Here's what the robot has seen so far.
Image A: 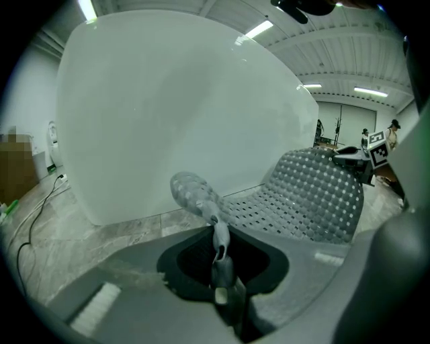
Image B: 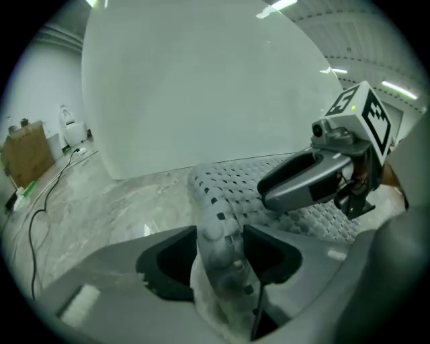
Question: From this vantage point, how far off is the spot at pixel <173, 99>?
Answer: Around 6.8 in.

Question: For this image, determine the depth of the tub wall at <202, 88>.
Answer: Close to 7.1 in.

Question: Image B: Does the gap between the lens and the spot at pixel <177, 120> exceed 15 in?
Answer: no

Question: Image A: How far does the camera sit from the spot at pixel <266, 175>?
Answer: Estimated at 17.3 in.

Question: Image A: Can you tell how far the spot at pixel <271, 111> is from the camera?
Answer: Somewhere near 12.3 in.

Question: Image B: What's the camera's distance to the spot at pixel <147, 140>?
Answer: Roughly 7.8 in from the viewpoint.

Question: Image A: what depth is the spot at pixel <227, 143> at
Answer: 11.0 in from the camera.

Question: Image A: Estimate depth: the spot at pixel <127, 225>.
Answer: About 7.8 in from the camera.

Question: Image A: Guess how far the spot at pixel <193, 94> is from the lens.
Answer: 7.3 in from the camera.

